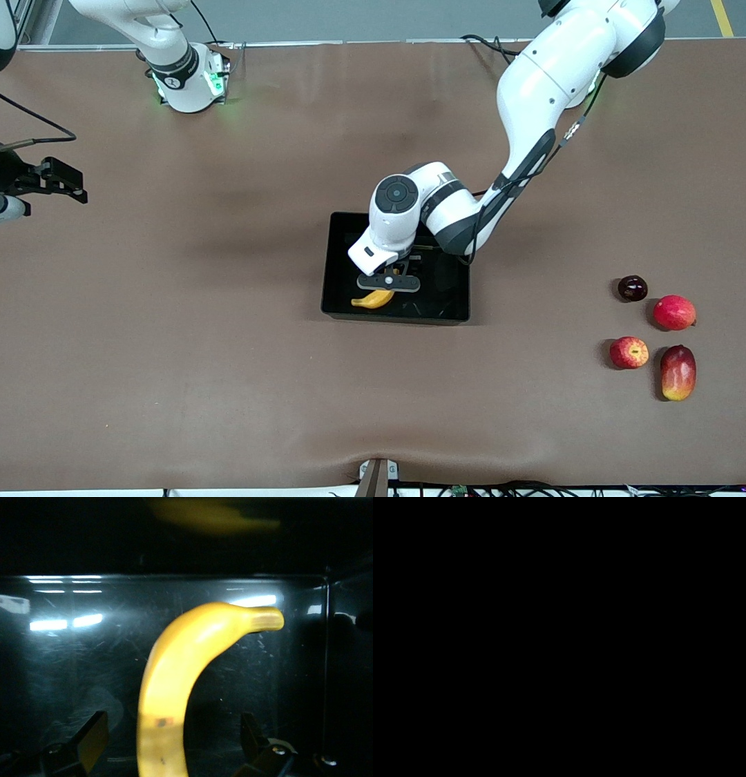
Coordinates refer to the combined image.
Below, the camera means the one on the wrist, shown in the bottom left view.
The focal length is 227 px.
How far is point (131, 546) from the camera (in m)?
0.129
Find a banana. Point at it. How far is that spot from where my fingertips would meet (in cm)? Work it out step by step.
Where the fingertips would meet: pixel (174, 724), depth ≈ 16.4 cm
Banana: pixel (174, 672), depth ≈ 14.4 cm
Forward = object depth - fingertip depth = 14.4 - 16.4 = -2.0 cm
Right of the fingertips ≈ 0.2 cm
Down from the fingertips ≈ -4.1 cm
Distance = √(forward² + right² + down²) = √((-2.0)² + 0.2² + (-4.1)²) = 4.6 cm
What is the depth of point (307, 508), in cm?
9.4
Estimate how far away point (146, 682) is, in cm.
14.7
